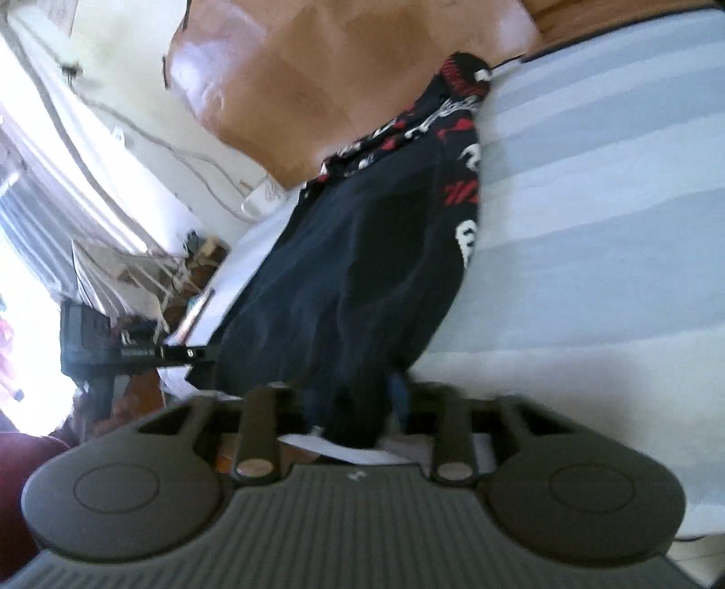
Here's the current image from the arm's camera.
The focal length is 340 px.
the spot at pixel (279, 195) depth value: 82.5 cm
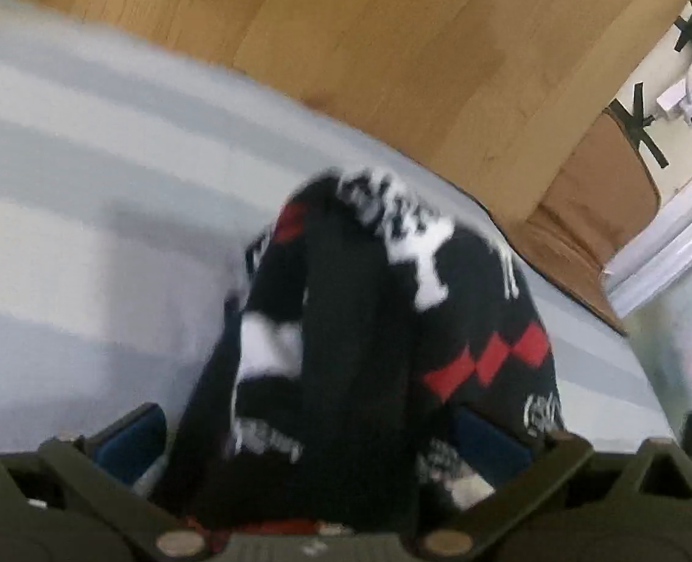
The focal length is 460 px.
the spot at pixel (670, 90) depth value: 51.6 cm
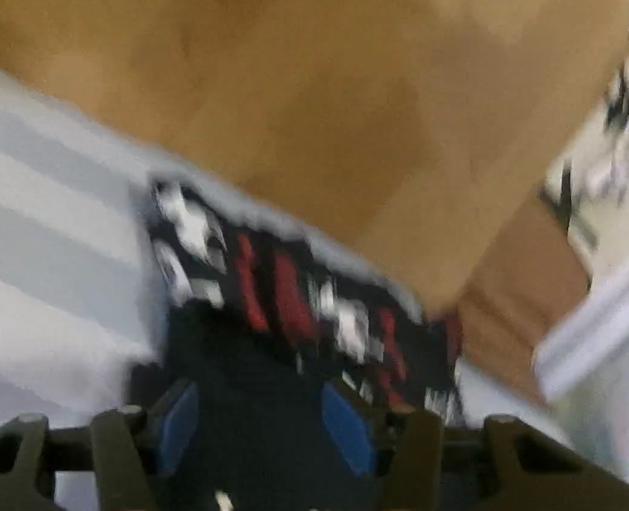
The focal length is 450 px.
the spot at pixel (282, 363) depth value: 29.3 cm
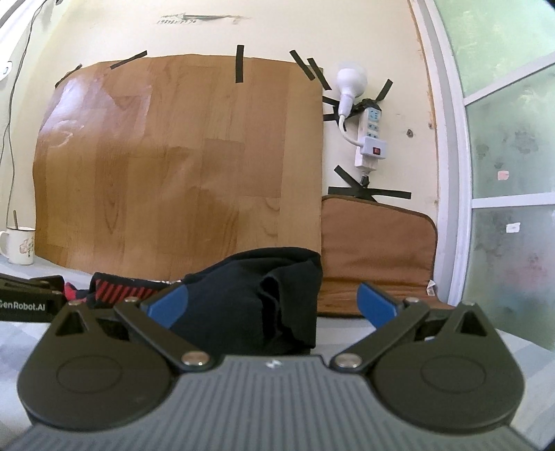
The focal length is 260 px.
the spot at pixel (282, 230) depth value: 54.5 cm
